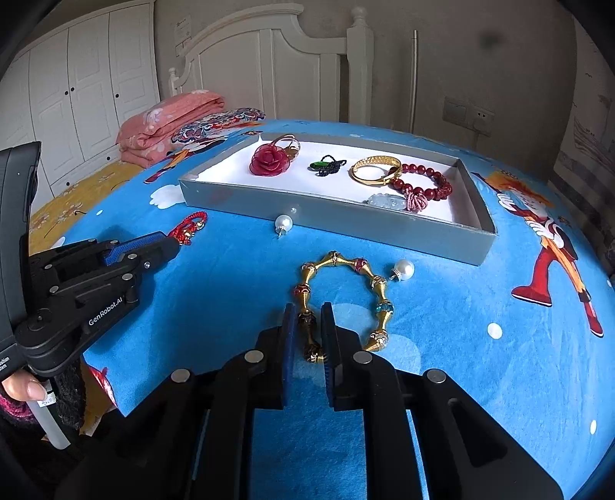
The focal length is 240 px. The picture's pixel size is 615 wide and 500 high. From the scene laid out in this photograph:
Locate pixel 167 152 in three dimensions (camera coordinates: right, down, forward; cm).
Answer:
(-59.6, -43.0, 80.2)

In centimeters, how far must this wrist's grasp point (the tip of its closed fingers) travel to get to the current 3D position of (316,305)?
1.1

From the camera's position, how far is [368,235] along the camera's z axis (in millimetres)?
175

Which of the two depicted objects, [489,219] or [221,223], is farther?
[221,223]

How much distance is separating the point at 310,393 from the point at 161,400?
0.233 feet

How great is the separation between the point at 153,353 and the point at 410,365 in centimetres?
14.6

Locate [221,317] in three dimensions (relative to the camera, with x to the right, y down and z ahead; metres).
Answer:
(-0.053, 0.038, 0.133)

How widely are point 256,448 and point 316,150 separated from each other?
0.33 meters

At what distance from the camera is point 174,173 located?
322 millimetres

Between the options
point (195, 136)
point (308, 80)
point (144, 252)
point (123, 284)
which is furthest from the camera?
point (308, 80)

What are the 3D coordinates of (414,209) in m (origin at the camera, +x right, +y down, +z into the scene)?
(0.095, -0.041, 0.197)

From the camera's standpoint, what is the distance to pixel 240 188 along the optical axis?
188 mm

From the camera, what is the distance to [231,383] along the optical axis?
0.06m

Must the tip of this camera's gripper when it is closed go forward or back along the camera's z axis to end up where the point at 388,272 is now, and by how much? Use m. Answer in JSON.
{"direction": "forward", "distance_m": 0.025}

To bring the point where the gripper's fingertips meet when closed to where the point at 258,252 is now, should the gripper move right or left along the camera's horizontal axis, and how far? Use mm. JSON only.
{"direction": "left", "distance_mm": 38}

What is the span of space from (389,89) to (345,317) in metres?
0.84

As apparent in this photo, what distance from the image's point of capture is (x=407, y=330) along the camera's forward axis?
121 mm

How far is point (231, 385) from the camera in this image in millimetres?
59

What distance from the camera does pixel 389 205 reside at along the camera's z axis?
19.4 cm

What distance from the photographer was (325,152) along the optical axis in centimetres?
30.1

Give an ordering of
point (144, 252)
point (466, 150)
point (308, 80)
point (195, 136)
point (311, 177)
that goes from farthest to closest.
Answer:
point (308, 80) > point (195, 136) > point (466, 150) > point (311, 177) > point (144, 252)

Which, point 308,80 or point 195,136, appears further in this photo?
point 308,80

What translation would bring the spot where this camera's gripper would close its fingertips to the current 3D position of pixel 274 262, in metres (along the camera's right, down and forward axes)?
(-0.026, -0.031, 0.036)

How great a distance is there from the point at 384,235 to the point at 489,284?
3.63 inches

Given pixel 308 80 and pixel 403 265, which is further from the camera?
pixel 308 80

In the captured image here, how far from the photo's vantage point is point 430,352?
110 mm

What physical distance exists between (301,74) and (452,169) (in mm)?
814
